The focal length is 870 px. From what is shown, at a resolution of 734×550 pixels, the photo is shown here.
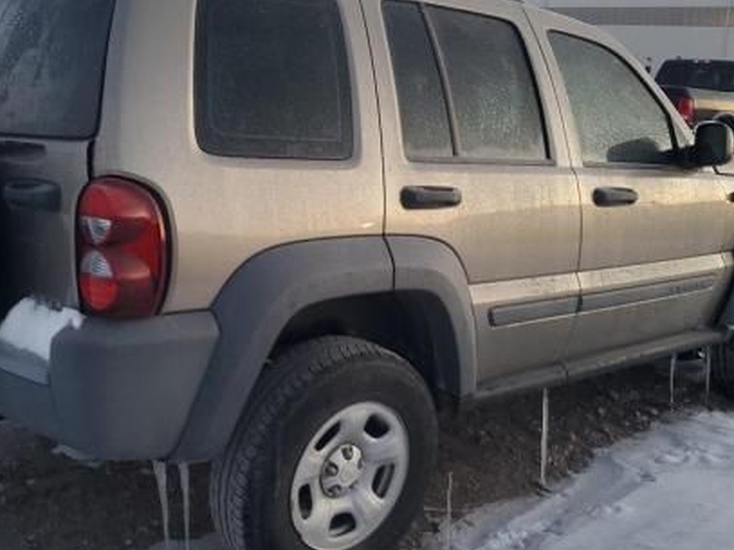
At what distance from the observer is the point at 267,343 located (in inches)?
96.2

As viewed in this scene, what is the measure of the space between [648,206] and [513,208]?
897 mm

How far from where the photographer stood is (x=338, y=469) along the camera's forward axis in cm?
273

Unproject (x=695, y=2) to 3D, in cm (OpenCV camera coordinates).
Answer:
(1670, -1388, 4462)

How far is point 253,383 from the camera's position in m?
2.47

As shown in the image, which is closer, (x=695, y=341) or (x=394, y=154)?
(x=394, y=154)

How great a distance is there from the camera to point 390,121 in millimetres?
2774

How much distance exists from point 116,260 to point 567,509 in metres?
2.09

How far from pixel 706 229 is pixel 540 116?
1.20m

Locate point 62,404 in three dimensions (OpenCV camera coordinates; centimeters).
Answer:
(-80, 34, 226)

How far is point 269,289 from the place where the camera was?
242 cm

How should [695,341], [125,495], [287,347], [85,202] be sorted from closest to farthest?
[85,202]
[287,347]
[125,495]
[695,341]

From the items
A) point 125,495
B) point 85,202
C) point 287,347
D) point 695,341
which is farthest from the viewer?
point 695,341

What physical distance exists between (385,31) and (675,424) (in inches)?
101

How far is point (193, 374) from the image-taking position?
2348mm

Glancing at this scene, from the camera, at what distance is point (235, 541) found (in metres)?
2.54

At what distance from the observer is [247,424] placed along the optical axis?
2526mm

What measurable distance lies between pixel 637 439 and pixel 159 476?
238 cm

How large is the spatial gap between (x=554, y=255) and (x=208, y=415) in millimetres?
1534

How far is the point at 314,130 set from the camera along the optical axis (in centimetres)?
260

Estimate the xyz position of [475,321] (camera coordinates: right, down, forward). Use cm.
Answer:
(38, 16, 305)

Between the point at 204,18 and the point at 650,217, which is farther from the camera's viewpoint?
the point at 650,217

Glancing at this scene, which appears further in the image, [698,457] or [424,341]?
[698,457]
